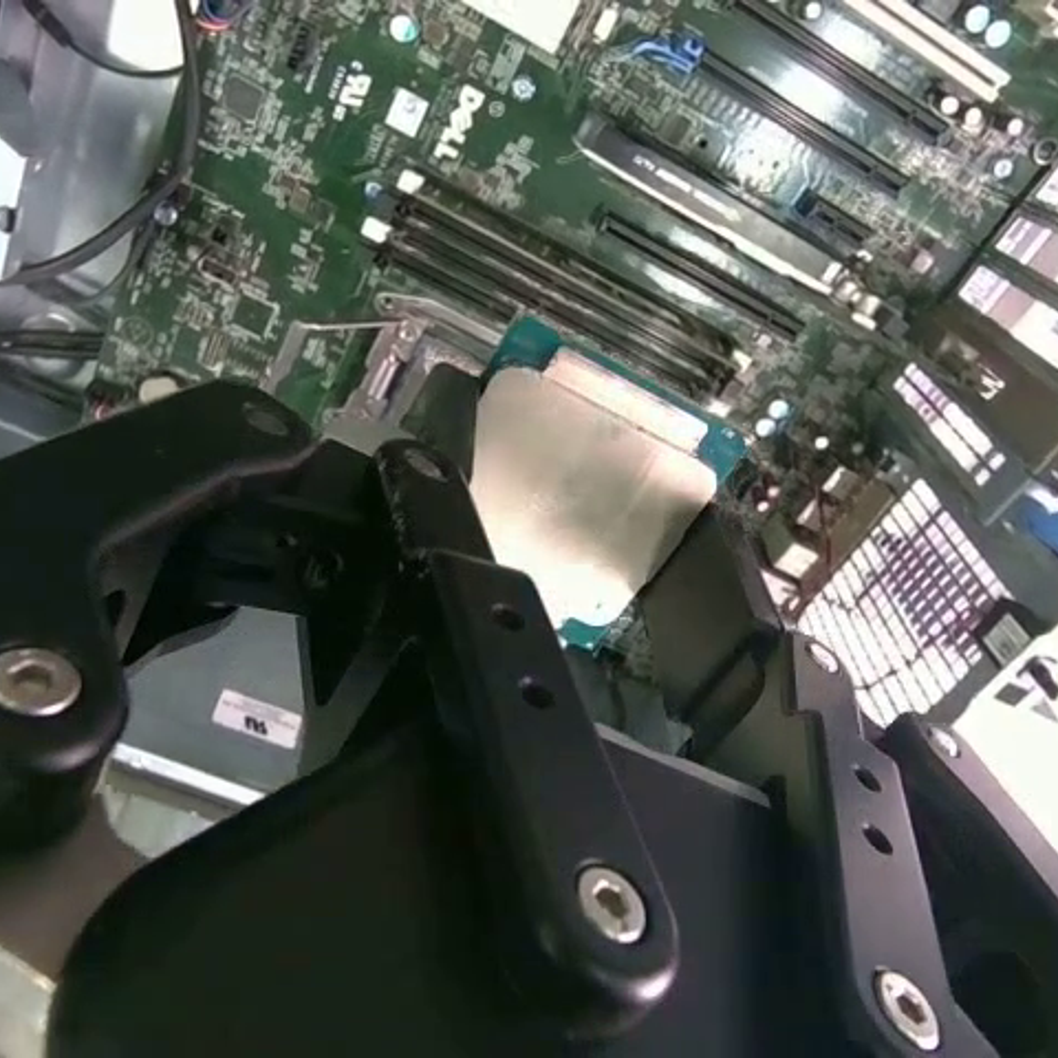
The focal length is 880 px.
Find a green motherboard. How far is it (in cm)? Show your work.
Position in the image: (402, 155)
Edges: (181, 201), (998, 222)
Apparent span = √((998 - 181)² + (222 - 201)²) = 817 px
Physical span ≈ 30.6 cm
Distance from the camera = focal length × physical span / apparent span = 880 × 30.6 / 817 = 33.0 cm
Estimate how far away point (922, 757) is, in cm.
10.8
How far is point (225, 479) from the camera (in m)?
0.092
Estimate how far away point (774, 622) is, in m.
0.126
